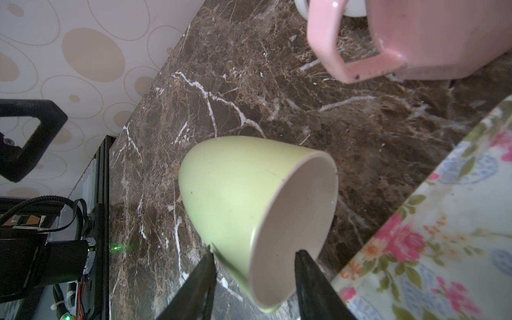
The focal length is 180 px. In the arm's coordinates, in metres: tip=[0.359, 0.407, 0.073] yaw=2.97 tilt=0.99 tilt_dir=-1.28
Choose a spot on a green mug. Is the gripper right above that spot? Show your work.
Green mug: at (258, 188)
Spot straight below the gripper: (256, 260)
Error right in the image ≈ 0.018 m
Error up in the image ≈ 0.029 m
Image right, in the arm's axes = (cos(yaw), sin(yaw)) = (cos(2.97), sin(2.97)) = (-0.985, 0.171)
Image up, in the arm's axes = (-sin(yaw), cos(yaw)) = (-0.171, -0.985)
Move = error right × image right + error up × image up = 0.018 × (-0.985, 0.171) + 0.029 × (-0.171, -0.985) = (-0.023, -0.025) m
Target = tip + move = (0.359, 0.407) + (-0.023, -0.025) = (0.336, 0.382) m
Length of the move = √((-0.023)² + (-0.025)²) = 0.034 m
Lined up (within 0.02 m)? 0.034 ≥ 0.02, so no
